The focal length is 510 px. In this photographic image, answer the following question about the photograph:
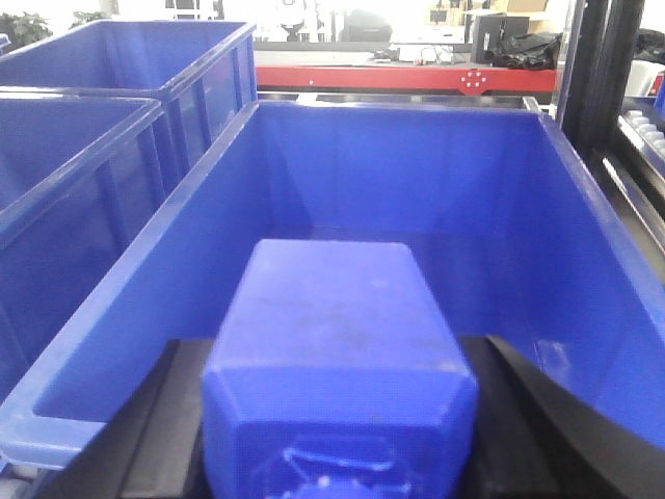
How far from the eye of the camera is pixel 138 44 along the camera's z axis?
41.36 inches

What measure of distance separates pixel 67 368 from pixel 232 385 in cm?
26.0

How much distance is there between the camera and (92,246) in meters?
0.53

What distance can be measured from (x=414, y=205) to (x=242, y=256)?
0.23 meters

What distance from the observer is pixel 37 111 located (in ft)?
2.19

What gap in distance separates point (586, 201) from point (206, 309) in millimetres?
343

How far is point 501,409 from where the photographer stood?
81mm

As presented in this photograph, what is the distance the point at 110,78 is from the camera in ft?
3.48

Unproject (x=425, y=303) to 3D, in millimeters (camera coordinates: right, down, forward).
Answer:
(17, 12, 91)

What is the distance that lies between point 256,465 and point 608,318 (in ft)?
1.20

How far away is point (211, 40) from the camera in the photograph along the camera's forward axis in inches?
40.42

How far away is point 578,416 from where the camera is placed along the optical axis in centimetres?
7.8

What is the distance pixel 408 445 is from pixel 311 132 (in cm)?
59.0

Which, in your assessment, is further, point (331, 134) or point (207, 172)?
point (331, 134)

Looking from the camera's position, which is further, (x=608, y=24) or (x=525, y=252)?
(x=608, y=24)

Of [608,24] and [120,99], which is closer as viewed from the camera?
[120,99]

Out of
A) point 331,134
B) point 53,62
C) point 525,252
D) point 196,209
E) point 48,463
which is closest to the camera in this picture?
point 48,463

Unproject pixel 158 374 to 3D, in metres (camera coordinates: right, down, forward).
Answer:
(-0.030, 0.025, 0.089)

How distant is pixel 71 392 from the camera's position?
0.945ft

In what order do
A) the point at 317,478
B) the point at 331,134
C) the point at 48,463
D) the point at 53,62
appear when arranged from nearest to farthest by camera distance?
the point at 317,478 < the point at 48,463 < the point at 331,134 < the point at 53,62

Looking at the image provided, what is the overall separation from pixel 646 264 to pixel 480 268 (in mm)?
267

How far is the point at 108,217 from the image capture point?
0.55 metres

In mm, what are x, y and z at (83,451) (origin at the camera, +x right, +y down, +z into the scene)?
(-35, 31, 72)
